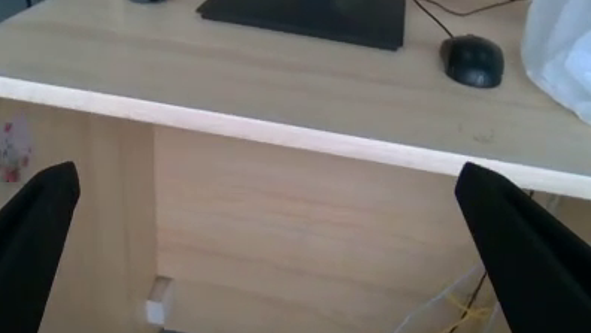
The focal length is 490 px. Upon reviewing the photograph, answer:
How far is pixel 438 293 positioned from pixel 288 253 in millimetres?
320

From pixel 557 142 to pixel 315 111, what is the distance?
7.72 inches

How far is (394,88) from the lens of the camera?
0.456 metres

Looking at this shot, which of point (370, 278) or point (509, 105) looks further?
point (370, 278)

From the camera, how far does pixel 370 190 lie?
92.6 cm

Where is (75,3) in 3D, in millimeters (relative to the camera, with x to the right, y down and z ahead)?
(-247, -182, 522)

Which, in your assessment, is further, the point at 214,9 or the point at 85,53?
the point at 214,9

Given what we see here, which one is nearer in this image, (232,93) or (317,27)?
(232,93)

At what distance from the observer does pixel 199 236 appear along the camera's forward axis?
101.9cm

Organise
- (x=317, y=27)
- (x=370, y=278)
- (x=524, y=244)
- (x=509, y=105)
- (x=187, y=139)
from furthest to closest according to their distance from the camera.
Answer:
(x=370, y=278) > (x=187, y=139) > (x=317, y=27) > (x=509, y=105) > (x=524, y=244)

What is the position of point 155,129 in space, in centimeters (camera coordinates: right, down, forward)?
(-26.6, -7.0, 88.9)

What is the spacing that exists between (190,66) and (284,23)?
0.445ft

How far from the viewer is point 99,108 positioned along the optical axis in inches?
15.53

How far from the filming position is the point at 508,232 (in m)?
0.113

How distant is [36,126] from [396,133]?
0.378 metres

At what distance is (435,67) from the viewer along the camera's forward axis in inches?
19.99

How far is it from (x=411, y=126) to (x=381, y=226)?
0.581 meters

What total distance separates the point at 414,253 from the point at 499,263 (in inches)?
35.72

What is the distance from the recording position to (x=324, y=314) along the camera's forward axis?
110.6 centimetres

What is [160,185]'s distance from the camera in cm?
95.7

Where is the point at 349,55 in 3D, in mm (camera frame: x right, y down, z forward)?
(50, -109, 500)

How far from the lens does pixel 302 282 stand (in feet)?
3.498

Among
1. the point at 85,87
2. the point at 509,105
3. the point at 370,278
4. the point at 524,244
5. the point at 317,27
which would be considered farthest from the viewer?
the point at 370,278
